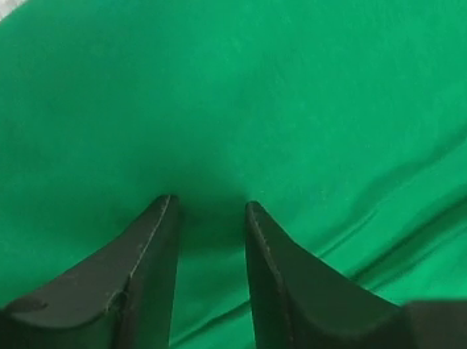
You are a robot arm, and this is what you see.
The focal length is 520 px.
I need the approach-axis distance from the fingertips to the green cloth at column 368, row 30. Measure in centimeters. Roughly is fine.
3 centimeters from the fingertips.

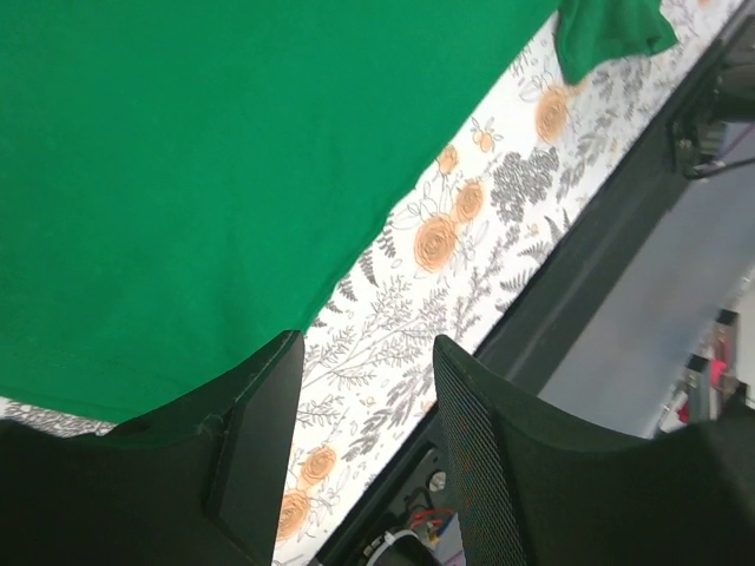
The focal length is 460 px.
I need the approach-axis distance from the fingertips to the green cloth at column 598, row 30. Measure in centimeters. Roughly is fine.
30 centimeters from the fingertips.

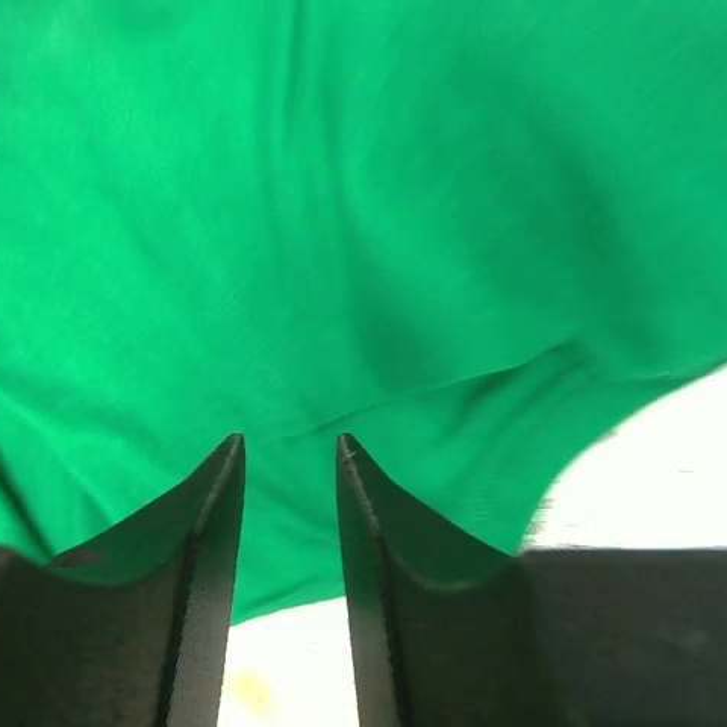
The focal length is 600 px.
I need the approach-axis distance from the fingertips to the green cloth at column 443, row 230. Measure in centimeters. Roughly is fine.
7 centimeters from the fingertips.

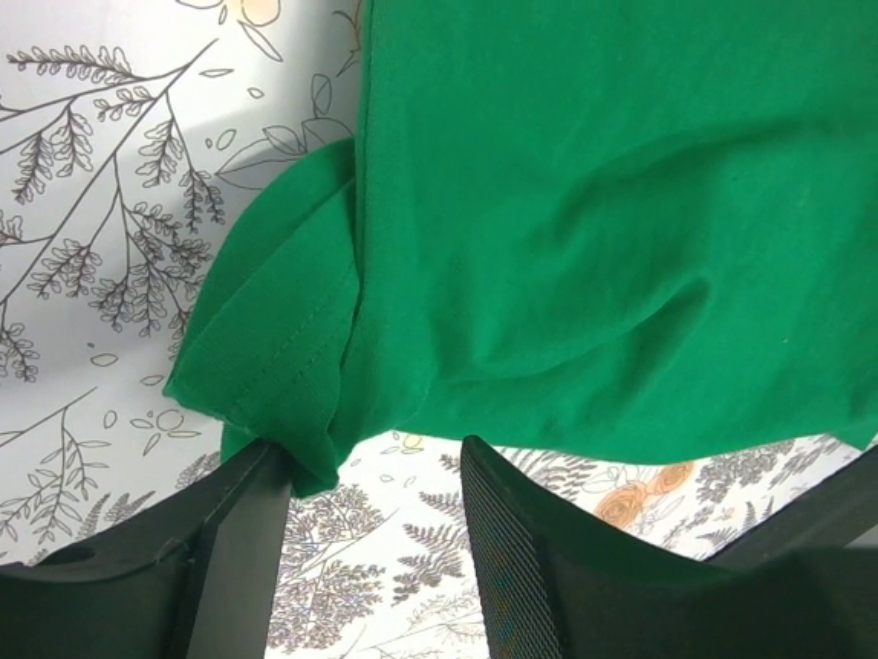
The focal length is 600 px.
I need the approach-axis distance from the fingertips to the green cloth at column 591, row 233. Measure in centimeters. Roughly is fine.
8 centimeters from the fingertips.

